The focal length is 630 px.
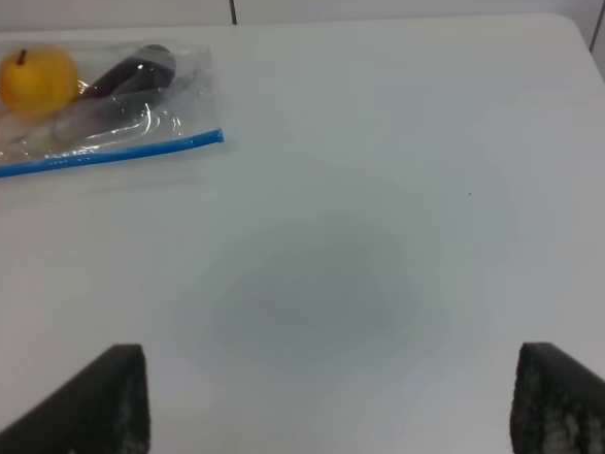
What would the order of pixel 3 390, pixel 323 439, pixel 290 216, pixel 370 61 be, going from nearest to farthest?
pixel 3 390
pixel 323 439
pixel 290 216
pixel 370 61

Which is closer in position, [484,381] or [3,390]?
[3,390]

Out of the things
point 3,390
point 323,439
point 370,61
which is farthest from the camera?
point 370,61

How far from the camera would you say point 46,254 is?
1.553 feet

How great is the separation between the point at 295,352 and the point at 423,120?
0.261 m

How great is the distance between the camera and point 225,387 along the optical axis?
0.391 metres

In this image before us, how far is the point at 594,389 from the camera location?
0.359 feet

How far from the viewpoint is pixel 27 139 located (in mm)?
539

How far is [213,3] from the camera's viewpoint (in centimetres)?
66.4

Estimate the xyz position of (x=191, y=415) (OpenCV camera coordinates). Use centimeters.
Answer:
(-6.7, 11.3, 38.0)

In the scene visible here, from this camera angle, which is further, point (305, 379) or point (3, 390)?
point (305, 379)

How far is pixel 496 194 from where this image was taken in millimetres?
494

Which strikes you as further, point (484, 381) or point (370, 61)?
point (370, 61)

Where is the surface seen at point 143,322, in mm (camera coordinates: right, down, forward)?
(-107, 65, 428)

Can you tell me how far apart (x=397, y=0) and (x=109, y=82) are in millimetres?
306

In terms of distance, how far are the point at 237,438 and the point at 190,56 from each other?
41.1 cm

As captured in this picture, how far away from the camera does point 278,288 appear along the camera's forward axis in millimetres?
441

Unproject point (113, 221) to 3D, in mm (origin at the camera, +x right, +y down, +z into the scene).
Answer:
(-147, -4, 493)

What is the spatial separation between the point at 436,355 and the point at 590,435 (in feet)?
0.980

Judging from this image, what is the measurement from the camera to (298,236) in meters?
0.473

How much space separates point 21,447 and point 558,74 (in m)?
0.604

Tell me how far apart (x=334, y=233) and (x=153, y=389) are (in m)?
0.171

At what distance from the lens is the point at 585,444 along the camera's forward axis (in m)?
0.106
